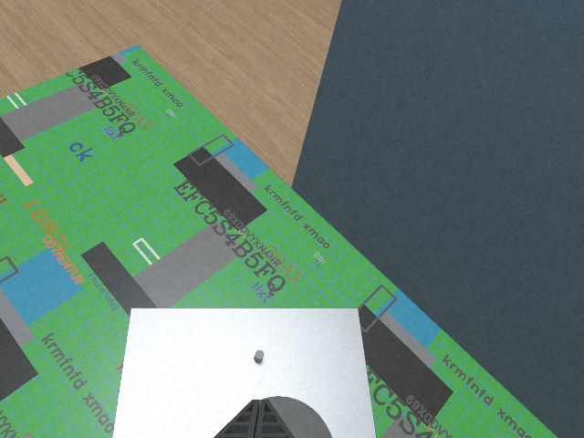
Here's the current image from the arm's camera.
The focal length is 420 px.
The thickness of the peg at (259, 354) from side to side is 5 millimetres.
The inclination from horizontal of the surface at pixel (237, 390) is 0 deg.
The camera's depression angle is 57 deg.
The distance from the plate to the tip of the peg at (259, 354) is 9 millimetres.
